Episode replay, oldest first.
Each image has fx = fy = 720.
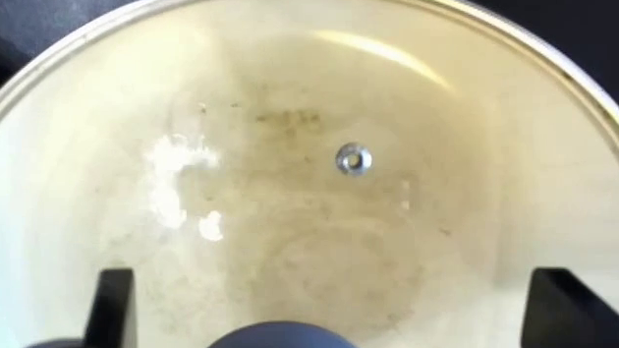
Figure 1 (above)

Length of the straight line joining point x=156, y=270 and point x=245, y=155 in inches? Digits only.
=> 2.7
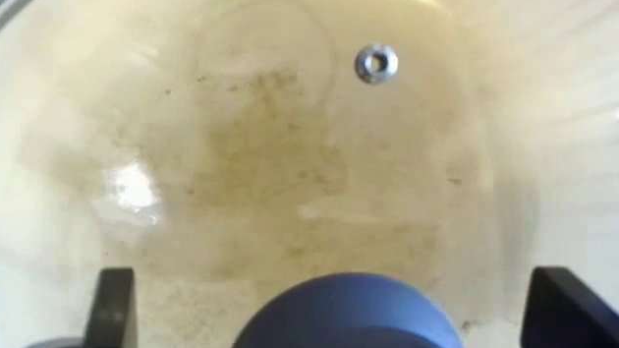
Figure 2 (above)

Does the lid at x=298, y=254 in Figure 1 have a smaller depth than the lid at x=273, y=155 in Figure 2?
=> no
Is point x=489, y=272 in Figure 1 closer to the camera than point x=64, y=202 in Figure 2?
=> no
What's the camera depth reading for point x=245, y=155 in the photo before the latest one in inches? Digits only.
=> 12.1
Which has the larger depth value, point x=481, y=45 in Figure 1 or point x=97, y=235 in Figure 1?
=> point x=97, y=235 in Figure 1
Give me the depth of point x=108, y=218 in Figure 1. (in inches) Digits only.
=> 12.2
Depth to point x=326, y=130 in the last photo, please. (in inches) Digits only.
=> 11.0
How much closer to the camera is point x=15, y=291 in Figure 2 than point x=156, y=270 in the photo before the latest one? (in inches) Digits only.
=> 2.5
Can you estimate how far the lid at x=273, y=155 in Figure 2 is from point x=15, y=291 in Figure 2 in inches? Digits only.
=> 4.3
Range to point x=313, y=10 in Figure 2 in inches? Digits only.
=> 10.5
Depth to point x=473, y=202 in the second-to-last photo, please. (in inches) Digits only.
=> 12.7
